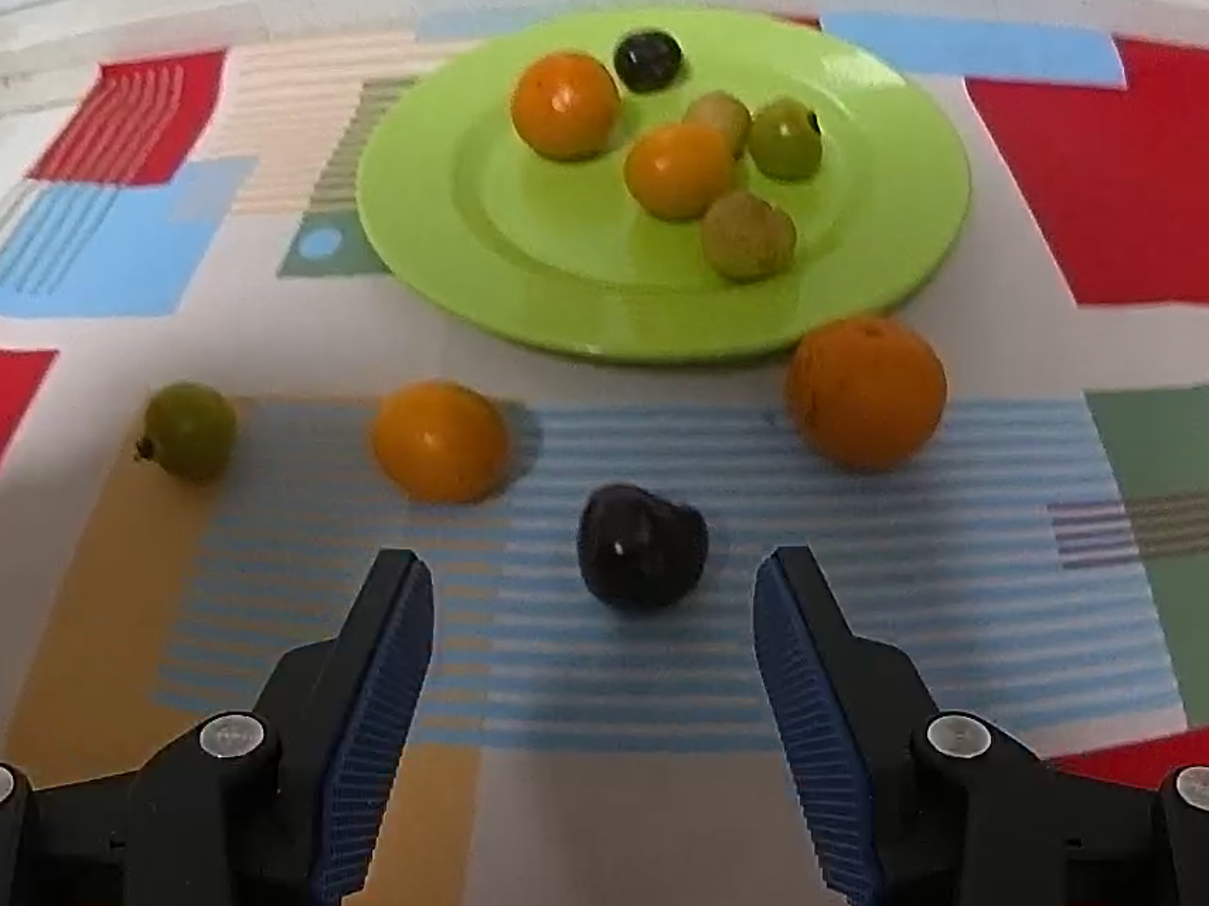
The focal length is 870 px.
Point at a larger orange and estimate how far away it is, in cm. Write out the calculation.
Position in the image: (864, 391)
Edges: (798, 347), (932, 437)
Apparent span = √((932 - 798)² + (437 - 347)²) = 161 px
Actual span ≈ 4.1 cm
Distance = focal length · actual span / apparent span = 870 · 4.1 / 161 = 22.2 cm
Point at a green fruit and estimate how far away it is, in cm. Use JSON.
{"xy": [188, 429], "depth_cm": 22.2}
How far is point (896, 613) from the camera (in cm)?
19.2
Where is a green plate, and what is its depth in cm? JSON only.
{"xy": [879, 225], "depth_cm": 27.5}
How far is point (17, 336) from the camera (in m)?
0.284
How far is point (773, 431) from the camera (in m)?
0.235
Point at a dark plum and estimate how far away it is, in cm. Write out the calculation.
Position in the image: (642, 544)
Edges: (576, 530), (703, 576)
Apparent span = √((703 - 576)² + (576 - 530)²) = 135 px
Actual span ≈ 3.0 cm
Distance = focal length · actual span / apparent span = 870 · 3.0 / 135 = 19.3 cm
